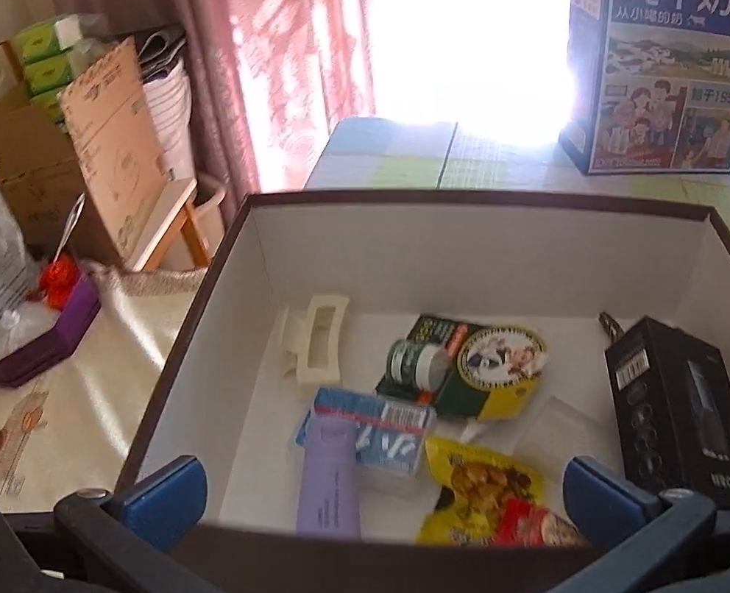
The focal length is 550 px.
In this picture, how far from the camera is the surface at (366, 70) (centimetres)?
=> I'd say 147.9 cm.
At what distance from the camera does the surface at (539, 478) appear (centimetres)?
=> Close to 31.7 cm.
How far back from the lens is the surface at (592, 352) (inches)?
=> Depth: 15.5 in.
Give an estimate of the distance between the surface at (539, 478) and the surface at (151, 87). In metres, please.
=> Straight line: 1.306 m.
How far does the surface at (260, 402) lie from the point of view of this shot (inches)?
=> Roughly 15.3 in.
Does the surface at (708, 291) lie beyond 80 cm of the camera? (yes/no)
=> no
